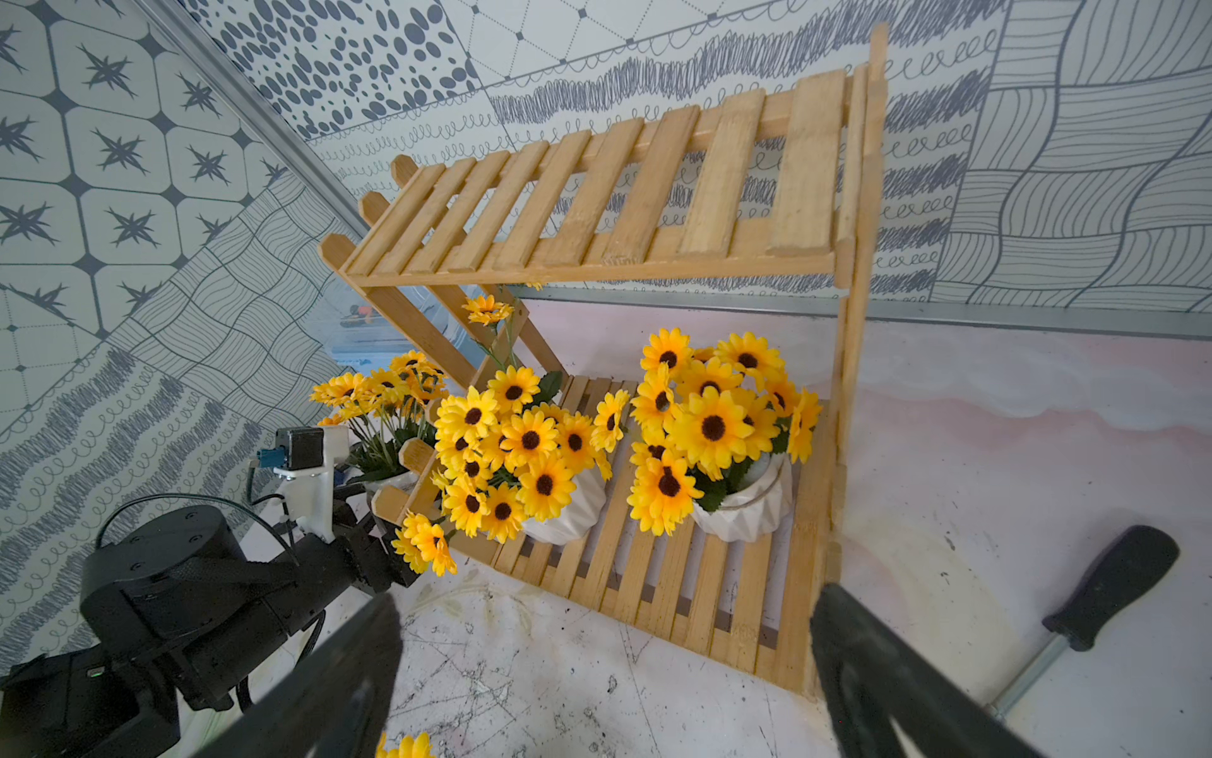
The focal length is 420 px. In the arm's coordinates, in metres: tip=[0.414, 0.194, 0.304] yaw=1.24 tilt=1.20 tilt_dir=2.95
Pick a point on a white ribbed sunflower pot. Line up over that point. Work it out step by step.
White ribbed sunflower pot: pixel (574, 522)
Spot straight below the gripper: (742, 715)
Gap right in the image ≈ -0.110 m
Gap up in the image ≈ 0.123 m
Image right, in the arm's axes = (cos(yaw), sin(yaw)) = (cos(1.24), sin(1.24)) = (0.325, 0.946)
Image up, in the arm's axes = (-sin(yaw), cos(yaw)) = (-0.946, 0.325)
Move = gap right · image right + gap up · image up = -0.110 · (0.325, 0.946) + 0.123 · (-0.946, 0.325) = (-0.152, -0.064) m
Goal = tip + move = (0.414, 0.194) + (-0.152, -0.064) = (0.262, 0.130) m
Distance to move = √((-0.152)² + (-0.064)²) = 0.165 m
Lined up already (within 0.02 m)? 0.165 ≥ 0.02, so no
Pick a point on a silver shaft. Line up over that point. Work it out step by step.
Silver shaft: pixel (1045, 661)
Spot straight below the gripper: (742, 715)
Gap right in the image ≈ 0.182 m
Gap up in the image ≈ 0.020 m
Image right, in the arm's axes = (cos(yaw), sin(yaw)) = (cos(1.24), sin(1.24)) = (0.325, 0.946)
Image up, in the arm's axes = (-sin(yaw), cos(yaw)) = (-0.946, 0.325)
Move = gap right · image right + gap up · image up = 0.182 · (0.325, 0.946) + 0.020 · (-0.946, 0.325) = (0.040, 0.179) m
Goal = tip + move = (0.414, 0.194) + (0.040, 0.179) = (0.454, 0.373) m
Distance to move = √(0.040² + 0.179²) = 0.183 m
Lined up already (within 0.02 m)? 0.183 ≥ 0.02, so no
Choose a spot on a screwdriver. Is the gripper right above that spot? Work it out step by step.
Screwdriver: pixel (1079, 617)
Spot straight below the gripper: (742, 715)
Gap right in the image ≈ 0.206 m
Gap up in the image ≈ 0.038 m
Image right, in the arm's axes = (cos(yaw), sin(yaw)) = (cos(1.24), sin(1.24)) = (0.325, 0.946)
Image up, in the arm's axes = (-sin(yaw), cos(yaw)) = (-0.946, 0.325)
Move = gap right · image right + gap up · image up = 0.206 · (0.325, 0.946) + 0.038 · (-0.946, 0.325) = (0.031, 0.207) m
Goal = tip + move = (0.414, 0.194) + (0.031, 0.207) = (0.445, 0.401) m
Distance to move = √(0.031² + 0.207²) = 0.209 m
Lined up (within 0.02 m)? 0.209 ≥ 0.02, so no
